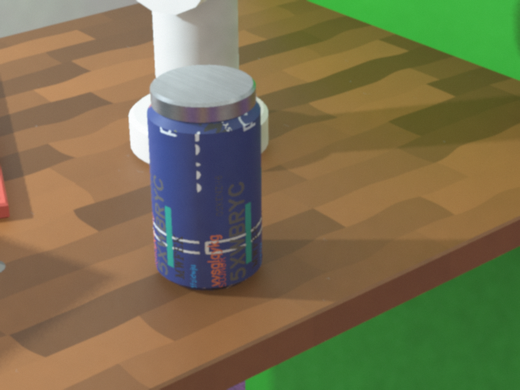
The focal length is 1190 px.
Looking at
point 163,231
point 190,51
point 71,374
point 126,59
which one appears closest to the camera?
point 71,374

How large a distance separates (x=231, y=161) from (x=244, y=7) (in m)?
0.630

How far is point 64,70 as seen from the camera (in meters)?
1.236

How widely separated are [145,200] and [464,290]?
0.514m

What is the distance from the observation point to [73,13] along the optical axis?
1643 mm

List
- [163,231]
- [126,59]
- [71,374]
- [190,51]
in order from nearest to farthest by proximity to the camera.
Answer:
1. [71,374]
2. [163,231]
3. [190,51]
4. [126,59]

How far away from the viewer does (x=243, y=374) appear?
2.642ft

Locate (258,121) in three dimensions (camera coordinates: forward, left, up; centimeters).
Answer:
(82.0, 0.1, 5.1)

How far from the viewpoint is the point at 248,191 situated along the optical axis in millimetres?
829

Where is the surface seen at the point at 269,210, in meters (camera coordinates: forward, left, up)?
(0.964, -0.008, -0.012)

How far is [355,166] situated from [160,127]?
0.275 m

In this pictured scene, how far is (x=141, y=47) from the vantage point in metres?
1.293

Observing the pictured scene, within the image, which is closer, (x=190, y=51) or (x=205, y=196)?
(x=205, y=196)

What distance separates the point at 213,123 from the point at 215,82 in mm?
38

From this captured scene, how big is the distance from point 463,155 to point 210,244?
12.31 inches

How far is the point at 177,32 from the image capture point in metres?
0.990

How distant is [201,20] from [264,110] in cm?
11.4

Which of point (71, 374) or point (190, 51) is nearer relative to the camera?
point (71, 374)

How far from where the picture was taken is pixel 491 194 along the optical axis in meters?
0.984

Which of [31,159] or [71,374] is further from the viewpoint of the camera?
[31,159]

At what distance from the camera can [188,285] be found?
85.1cm

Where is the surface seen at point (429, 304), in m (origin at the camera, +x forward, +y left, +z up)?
(1.419, -0.202, -0.130)

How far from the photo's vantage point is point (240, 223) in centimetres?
83.5
